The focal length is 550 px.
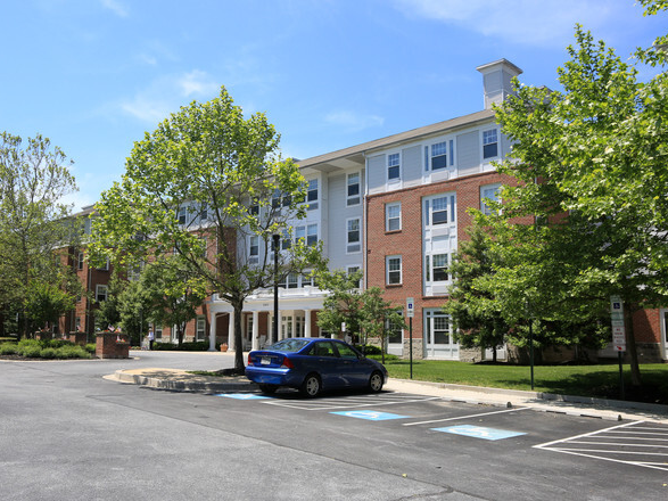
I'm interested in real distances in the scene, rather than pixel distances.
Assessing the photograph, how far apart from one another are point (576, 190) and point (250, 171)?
11.1m

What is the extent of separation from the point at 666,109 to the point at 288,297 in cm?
3249

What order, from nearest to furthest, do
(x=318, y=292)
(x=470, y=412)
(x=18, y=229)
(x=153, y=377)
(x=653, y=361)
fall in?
(x=470, y=412)
(x=153, y=377)
(x=653, y=361)
(x=18, y=229)
(x=318, y=292)

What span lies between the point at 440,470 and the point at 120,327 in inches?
1760

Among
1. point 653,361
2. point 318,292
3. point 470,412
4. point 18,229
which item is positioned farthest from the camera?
point 318,292

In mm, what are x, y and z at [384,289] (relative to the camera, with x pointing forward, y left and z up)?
(33735, -3047, -2389)

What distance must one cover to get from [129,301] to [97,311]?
4.63m

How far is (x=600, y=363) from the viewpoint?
27.2 m

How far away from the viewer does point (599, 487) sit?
611cm

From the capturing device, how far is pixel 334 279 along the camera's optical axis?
20.1 meters

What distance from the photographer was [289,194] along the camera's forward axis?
19133 millimetres

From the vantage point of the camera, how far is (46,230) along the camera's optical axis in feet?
106

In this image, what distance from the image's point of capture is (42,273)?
3219cm

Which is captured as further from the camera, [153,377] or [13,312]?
[13,312]

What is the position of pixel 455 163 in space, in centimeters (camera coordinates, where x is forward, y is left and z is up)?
(3161, -694, 496)

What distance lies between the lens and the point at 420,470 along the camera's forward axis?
21.7 ft

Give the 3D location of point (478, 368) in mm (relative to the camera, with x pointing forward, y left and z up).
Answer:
(23532, -6131, -4997)

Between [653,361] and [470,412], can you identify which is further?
[653,361]

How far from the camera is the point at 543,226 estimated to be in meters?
15.4

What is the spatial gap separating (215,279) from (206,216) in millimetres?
2409

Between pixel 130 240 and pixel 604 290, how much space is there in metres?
13.9

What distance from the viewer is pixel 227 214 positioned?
18.7m

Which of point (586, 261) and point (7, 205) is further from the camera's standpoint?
point (7, 205)
